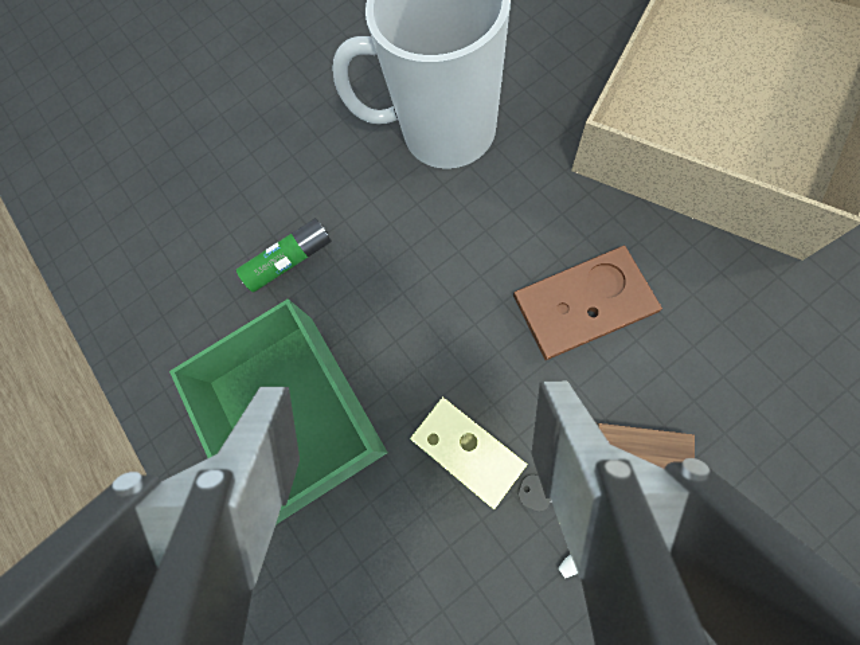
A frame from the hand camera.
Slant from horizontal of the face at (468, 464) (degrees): 0
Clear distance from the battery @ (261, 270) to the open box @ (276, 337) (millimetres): 39
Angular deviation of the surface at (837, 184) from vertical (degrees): 0
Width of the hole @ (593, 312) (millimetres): 8
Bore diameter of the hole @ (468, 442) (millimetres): 11
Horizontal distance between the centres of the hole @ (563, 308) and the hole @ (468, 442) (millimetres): 111
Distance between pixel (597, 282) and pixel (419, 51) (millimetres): 211
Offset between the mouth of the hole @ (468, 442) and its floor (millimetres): 17
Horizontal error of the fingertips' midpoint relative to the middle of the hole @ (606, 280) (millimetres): 152
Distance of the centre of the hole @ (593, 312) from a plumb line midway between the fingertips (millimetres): 128
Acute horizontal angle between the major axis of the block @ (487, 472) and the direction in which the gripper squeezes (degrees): 40
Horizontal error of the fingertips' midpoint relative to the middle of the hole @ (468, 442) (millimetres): 9
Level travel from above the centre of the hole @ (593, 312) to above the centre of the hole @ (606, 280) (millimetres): 25
